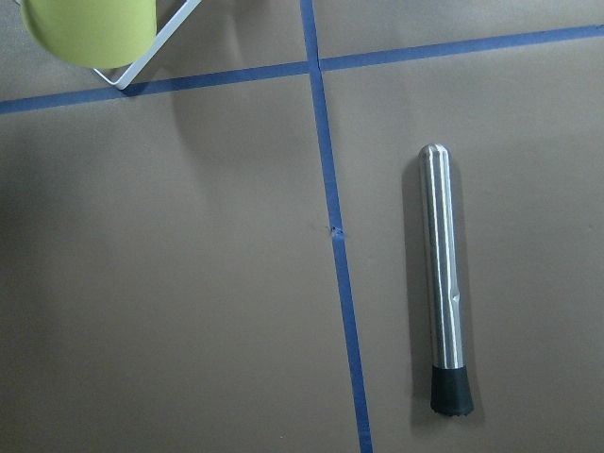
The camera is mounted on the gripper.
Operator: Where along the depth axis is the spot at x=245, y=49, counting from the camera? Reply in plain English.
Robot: I'd estimate 13.8 inches.
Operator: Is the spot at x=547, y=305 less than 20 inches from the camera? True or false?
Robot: True.
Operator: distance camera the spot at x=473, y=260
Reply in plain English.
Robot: 14.1 inches or so.
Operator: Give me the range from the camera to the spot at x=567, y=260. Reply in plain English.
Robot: Roughly 14.1 inches.
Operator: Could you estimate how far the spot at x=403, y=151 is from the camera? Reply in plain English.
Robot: The spot at x=403, y=151 sits about 14.0 inches away.
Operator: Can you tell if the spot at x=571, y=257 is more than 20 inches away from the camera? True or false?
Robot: False.
